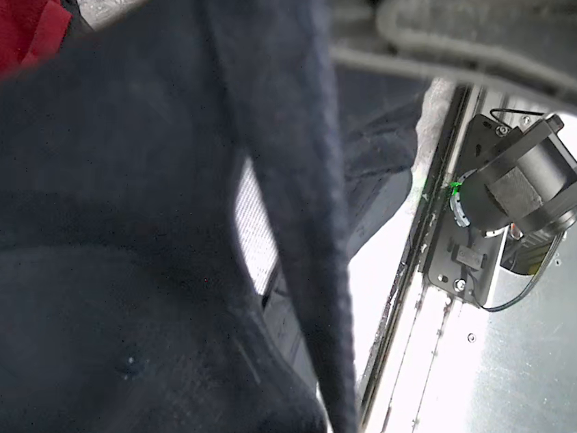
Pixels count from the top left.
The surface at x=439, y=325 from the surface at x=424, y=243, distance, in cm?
~7.9 centimetres

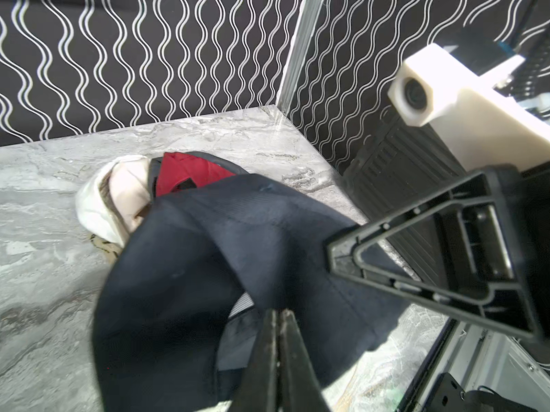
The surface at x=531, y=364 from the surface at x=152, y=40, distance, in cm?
~96.5 centimetres

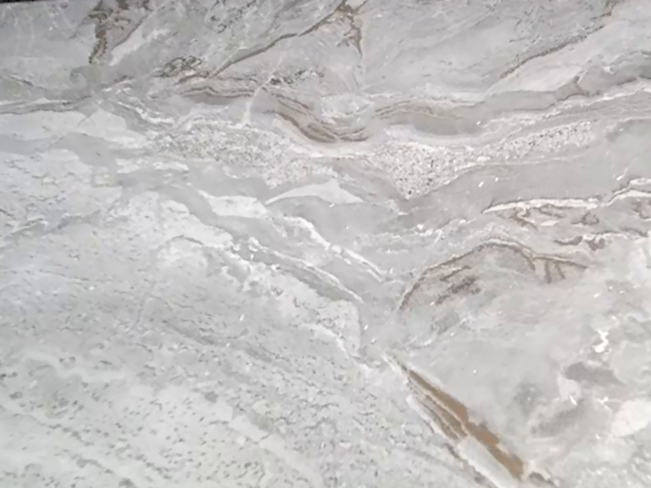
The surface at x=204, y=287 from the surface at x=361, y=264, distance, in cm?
~5.5 centimetres

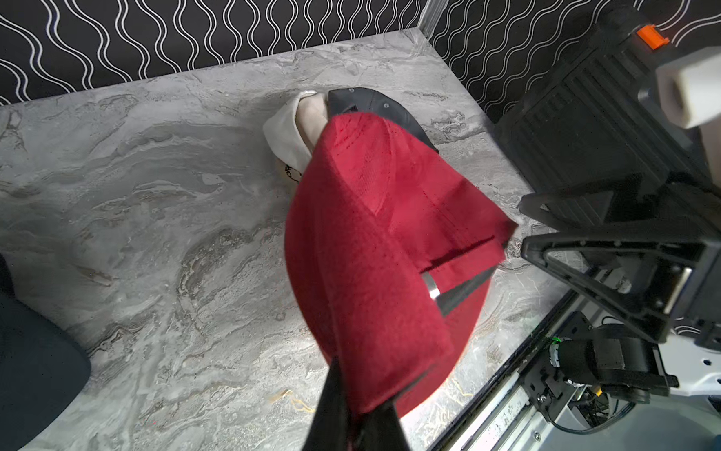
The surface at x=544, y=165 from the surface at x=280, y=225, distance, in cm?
~55.0 centimetres

